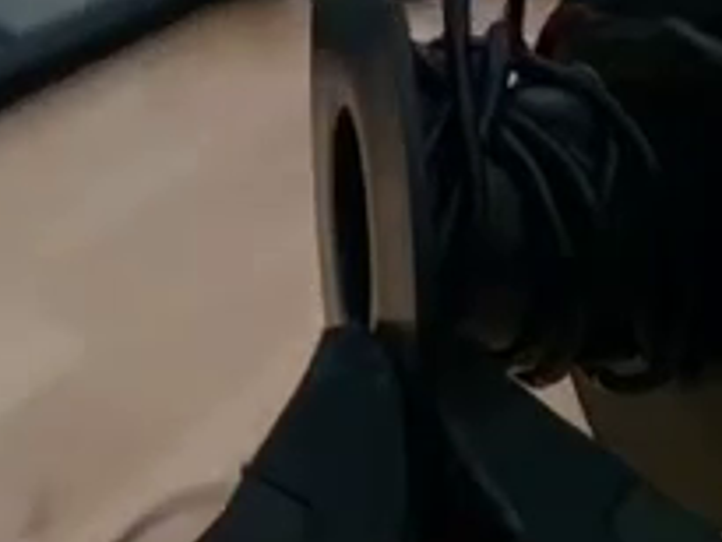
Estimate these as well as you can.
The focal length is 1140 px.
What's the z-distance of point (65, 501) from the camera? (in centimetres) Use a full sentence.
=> Point (65, 501) lies at roughly 29.5 centimetres from the camera.
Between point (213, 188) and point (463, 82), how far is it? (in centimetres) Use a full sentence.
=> The distance of point (463, 82) from point (213, 188) is about 29.9 centimetres.
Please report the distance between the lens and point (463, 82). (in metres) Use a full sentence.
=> The depth of point (463, 82) is 0.120 metres.
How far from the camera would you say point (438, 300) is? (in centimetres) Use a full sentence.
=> The distance from the camera to point (438, 300) is 10.9 centimetres.
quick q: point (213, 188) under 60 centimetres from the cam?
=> yes
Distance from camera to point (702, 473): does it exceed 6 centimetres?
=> yes
